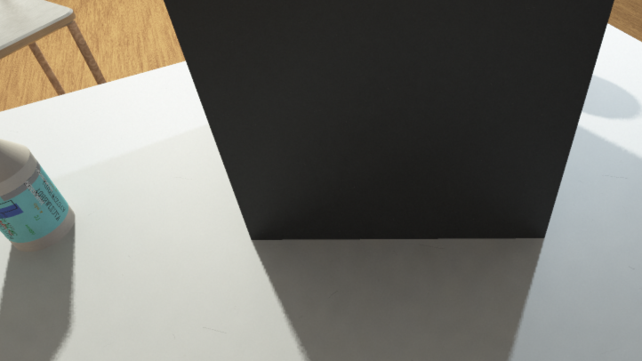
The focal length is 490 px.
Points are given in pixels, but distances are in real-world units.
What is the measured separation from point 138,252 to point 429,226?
28.4 centimetres

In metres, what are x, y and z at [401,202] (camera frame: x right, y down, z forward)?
(0.070, 0.019, 0.423)

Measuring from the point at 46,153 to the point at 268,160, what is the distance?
37.8 centimetres

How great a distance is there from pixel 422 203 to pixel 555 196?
10.9cm

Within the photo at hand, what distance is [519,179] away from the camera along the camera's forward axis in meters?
0.390

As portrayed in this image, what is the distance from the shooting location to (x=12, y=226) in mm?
484

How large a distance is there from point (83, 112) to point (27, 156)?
0.234 metres

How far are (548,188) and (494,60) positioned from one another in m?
0.134

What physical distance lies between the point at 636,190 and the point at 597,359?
0.191 metres

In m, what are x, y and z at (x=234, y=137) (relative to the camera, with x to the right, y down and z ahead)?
(-0.068, -0.034, 0.390)

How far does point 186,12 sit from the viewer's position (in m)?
0.319

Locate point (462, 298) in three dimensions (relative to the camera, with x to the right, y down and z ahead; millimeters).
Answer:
(119, 99, 406)

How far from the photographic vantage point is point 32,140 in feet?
2.152

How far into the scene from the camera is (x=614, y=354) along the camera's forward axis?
1.168 feet

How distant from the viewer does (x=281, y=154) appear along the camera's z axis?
39.8cm

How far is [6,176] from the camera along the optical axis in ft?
1.488

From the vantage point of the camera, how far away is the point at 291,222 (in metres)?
0.458

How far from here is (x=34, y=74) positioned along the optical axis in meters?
2.197
